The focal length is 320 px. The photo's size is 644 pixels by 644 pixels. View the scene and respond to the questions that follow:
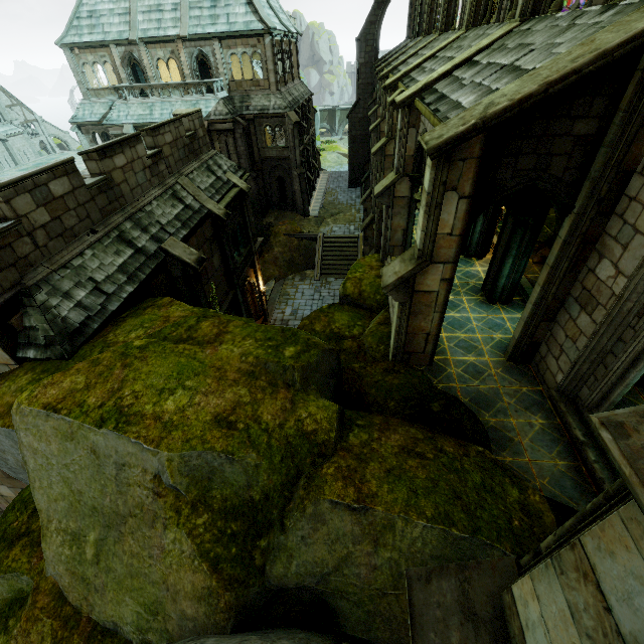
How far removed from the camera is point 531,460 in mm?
6664

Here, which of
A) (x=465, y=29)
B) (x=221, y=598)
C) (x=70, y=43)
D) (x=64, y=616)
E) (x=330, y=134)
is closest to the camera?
(x=221, y=598)

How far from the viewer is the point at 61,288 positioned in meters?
8.51

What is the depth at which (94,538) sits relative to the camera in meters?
4.95

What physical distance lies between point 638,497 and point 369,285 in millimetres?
11405

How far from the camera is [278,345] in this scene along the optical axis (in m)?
6.01

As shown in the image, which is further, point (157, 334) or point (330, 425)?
point (157, 334)

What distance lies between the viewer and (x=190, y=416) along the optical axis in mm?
4832

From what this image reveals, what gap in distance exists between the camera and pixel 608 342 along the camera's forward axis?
20.6 feet

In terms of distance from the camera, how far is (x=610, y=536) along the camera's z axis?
156 cm

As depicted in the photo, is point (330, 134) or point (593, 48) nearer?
point (593, 48)

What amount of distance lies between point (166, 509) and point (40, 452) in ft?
8.55

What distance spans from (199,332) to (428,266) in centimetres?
488

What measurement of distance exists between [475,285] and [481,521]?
9.21 m

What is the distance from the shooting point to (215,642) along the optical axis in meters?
3.65

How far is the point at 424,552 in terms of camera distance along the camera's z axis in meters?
3.88

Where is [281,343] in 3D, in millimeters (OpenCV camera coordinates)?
(-769, 408, 6078)

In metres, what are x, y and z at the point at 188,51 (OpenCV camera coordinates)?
(-11.28, -22.86, 27.25)

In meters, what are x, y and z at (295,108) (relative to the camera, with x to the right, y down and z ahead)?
(-2.48, -19.87, 29.92)

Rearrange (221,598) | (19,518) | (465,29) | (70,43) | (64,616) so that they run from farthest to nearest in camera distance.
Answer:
(70,43), (465,29), (19,518), (64,616), (221,598)

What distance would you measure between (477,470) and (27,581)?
770cm

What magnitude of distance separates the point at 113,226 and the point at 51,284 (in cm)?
308

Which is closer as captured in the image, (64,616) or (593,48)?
(593,48)
